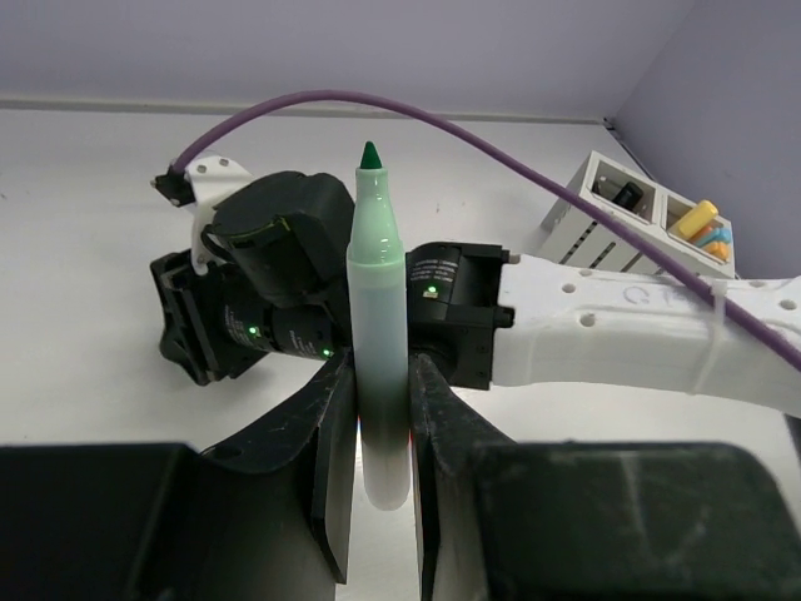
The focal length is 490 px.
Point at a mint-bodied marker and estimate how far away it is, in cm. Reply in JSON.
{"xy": [377, 257], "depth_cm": 11.4}
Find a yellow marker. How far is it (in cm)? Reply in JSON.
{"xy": [696, 218], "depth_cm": 56.0}
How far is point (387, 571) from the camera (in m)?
0.364
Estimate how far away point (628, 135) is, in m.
0.962
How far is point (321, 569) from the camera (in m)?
0.069
